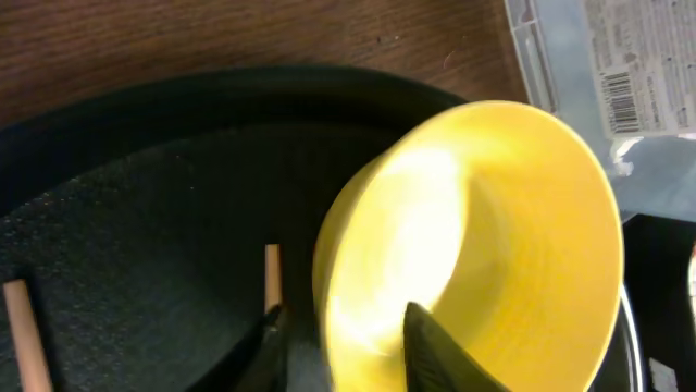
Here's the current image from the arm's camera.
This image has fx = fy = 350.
camera to the bowl located at x=491, y=228 distance pls
=> 6.0 in
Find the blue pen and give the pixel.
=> The camera can't see the blue pen from here.
